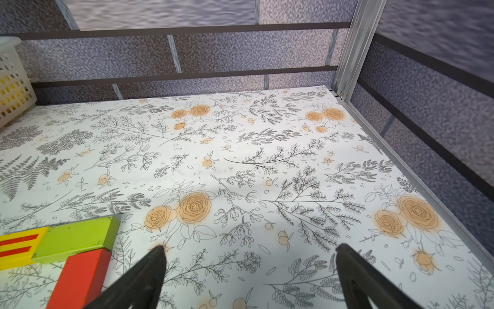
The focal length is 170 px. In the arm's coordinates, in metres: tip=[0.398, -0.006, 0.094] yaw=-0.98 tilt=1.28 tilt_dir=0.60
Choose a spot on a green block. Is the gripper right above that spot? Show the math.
Green block: pixel (77, 235)
Where the gripper would land: (252, 291)
Error right in the image ≈ -0.172 m
Error up in the image ≈ 0.038 m
Image right, in the arm's axes = (cos(yaw), sin(yaw)) = (cos(-0.98), sin(-0.98)) = (0.557, -0.830)
Image up, in the arm's axes = (-sin(yaw), cos(yaw)) = (0.830, 0.557)
Move = error right × image right + error up × image up = -0.172 × (0.557, -0.830) + 0.038 × (0.830, 0.557) = (-0.064, 0.164) m
New position = tip + move = (0.398, -0.006) + (-0.064, 0.164) = (0.334, 0.158) m
Distance to move = √((-0.064)² + 0.164²) = 0.176 m
Lined up (within 0.02 m)? 0.176 ≥ 0.02, so no
